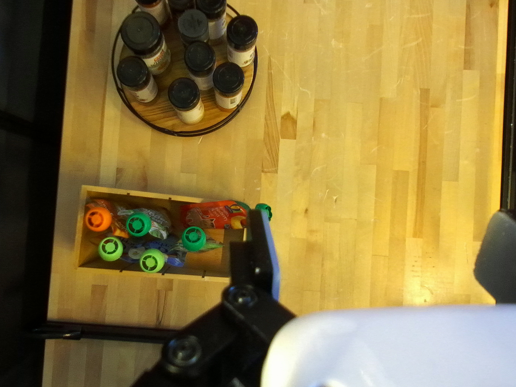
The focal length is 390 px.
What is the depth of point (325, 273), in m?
0.663
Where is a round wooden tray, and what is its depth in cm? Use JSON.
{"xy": [155, 113], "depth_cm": 64.9}
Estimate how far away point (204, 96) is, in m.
0.621
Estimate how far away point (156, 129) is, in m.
0.649
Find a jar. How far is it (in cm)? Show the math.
Location: (141, 33)
Edges: (127, 17), (169, 63)
Size in the image = √((169 − 127)² + (63 − 17)²) = 62 px
Physical size ≈ 8.9 cm
Distance from the camera = focal length × physical size / size in the image = 390 × 8.9 / 62 = 56.0 cm
